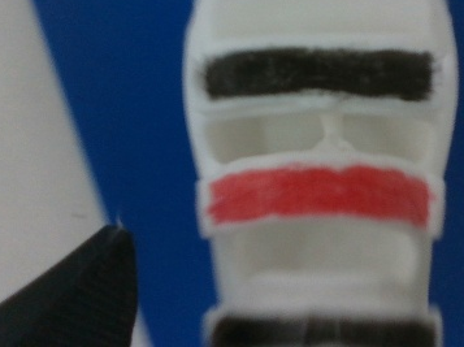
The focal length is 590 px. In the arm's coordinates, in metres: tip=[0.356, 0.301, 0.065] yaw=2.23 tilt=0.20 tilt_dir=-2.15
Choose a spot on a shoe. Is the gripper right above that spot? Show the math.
Shoe: at (316, 74)
Going straight down, the gripper lands at: (311, 268)
Offset right in the image ≈ 0.000 m
Offset up in the image ≈ 0.039 m
Image right, in the arm's axes = (cos(yaw), sin(yaw)) = (cos(2.23), sin(2.23)) = (-0.612, 0.790)
Image up, in the arm's axes = (-sin(yaw), cos(yaw)) = (-0.790, -0.612)
Move = offset right × image right + offset up × image up = 0.000 × (-0.612, 0.790) + 0.039 × (-0.790, -0.612) = (-0.031, -0.024) m
New position = tip + move = (0.356, 0.301) + (-0.031, -0.024) = (0.325, 0.277) m
Length of the move = √((-0.031)² + (-0.024)²) = 0.039 m
Lined up (within 0.02 m)? 0.039 ≥ 0.02, so no
